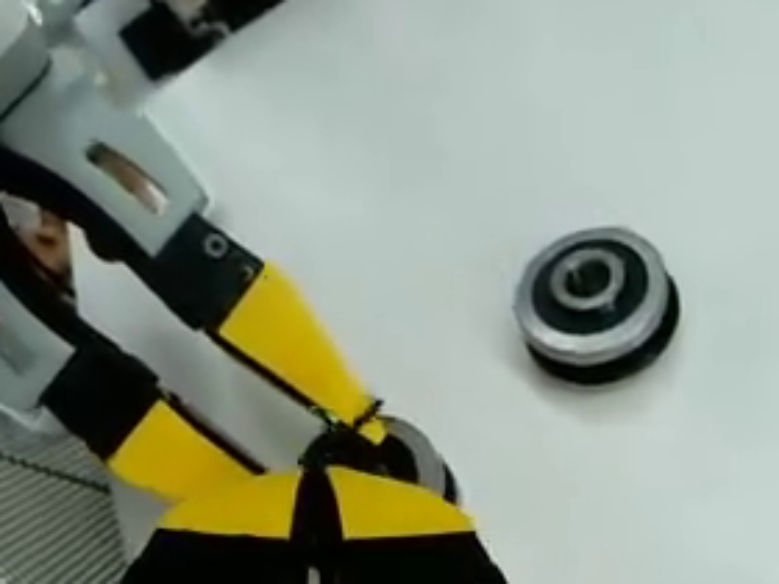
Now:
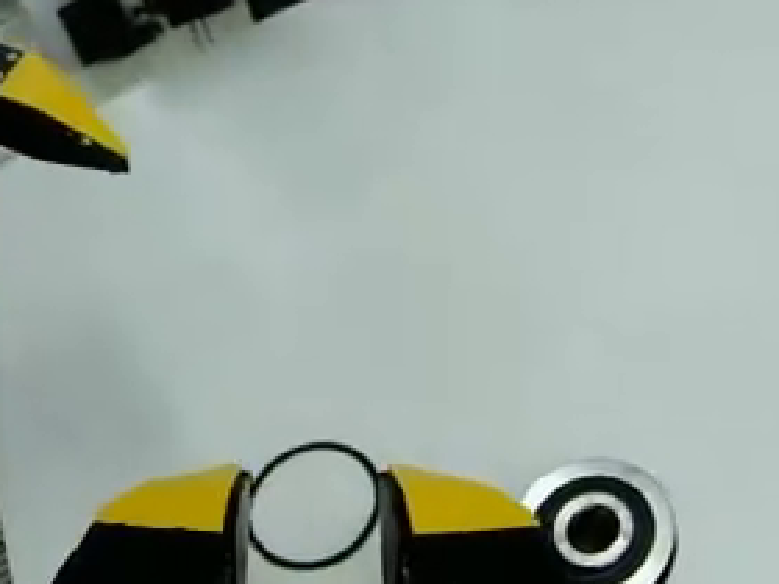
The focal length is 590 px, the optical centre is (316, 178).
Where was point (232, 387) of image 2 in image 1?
[291, 254]
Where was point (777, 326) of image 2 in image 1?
[762, 125]
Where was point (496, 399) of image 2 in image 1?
[511, 216]
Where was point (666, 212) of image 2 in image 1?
[654, 56]
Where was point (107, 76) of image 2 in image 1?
[168, 78]
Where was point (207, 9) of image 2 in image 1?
[263, 7]
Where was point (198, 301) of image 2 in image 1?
[262, 201]
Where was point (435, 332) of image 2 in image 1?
[457, 178]
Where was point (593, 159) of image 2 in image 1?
[589, 30]
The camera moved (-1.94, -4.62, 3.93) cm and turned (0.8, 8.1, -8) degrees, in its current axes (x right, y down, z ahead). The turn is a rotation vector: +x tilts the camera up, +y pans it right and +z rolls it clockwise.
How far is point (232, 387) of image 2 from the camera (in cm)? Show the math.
In image 1: (291, 254)
Lens distortion: too large to triangulate
Estimated depth: about 20.8 cm
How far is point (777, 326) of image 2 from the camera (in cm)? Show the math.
In image 1: (762, 125)
Lens distortion: too large to triangulate
Estimated depth: about 15.0 cm
